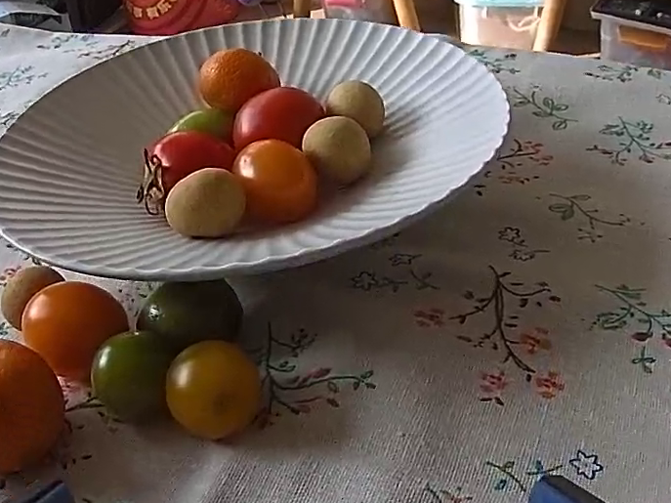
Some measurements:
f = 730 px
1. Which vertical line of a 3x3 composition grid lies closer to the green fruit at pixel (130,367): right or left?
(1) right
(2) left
2
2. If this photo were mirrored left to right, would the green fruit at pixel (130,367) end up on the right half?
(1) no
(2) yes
2
